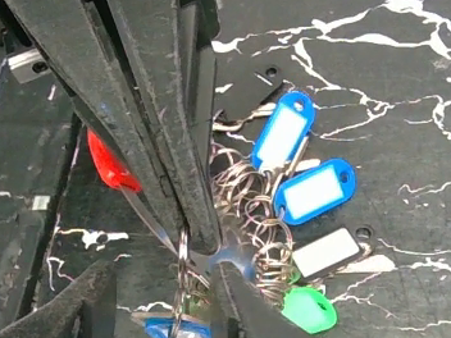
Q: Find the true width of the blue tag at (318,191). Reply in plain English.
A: I'd estimate 0.021 m.
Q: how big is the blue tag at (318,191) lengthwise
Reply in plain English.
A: I'd guess 0.044 m.
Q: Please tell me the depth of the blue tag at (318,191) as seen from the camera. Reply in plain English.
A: Depth: 0.268 m.
